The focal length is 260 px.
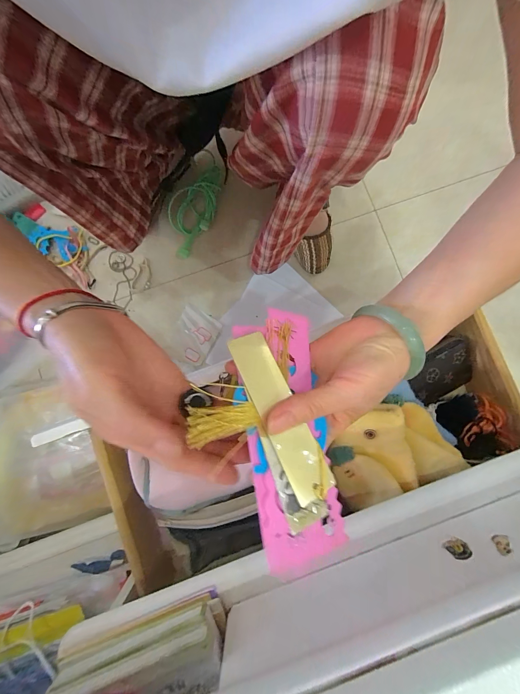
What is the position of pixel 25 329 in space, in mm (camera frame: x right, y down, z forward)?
(-154, -12, 173)

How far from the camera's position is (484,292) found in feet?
0.656

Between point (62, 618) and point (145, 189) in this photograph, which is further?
point (145, 189)

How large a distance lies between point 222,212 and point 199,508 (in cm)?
57.5

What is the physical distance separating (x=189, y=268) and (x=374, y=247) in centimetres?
41.1

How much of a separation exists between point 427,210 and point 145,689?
82.3 centimetres

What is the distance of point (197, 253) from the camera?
57.9 cm

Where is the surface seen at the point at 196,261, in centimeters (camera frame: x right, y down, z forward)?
(-13.8, -18.8, 57.5)

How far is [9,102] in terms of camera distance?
200 mm

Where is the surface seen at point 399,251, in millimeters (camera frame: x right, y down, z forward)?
(306, -209, 579)

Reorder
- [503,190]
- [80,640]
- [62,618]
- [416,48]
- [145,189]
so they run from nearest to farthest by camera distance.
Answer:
[416,48], [503,190], [80,640], [62,618], [145,189]

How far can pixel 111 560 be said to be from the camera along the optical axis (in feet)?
1.325

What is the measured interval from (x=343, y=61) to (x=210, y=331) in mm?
453

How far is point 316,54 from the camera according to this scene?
15.5 centimetres

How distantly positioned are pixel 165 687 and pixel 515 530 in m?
0.290

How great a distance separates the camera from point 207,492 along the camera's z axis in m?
0.309

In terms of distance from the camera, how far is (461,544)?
214 mm

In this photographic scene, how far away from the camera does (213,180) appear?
54.1 cm

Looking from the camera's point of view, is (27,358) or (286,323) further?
(27,358)

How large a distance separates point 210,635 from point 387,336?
25.9 centimetres

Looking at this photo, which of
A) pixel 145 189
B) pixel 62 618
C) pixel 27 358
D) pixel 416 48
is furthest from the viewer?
pixel 27 358

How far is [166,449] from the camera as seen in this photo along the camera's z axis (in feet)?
0.527

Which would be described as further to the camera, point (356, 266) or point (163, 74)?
point (356, 266)
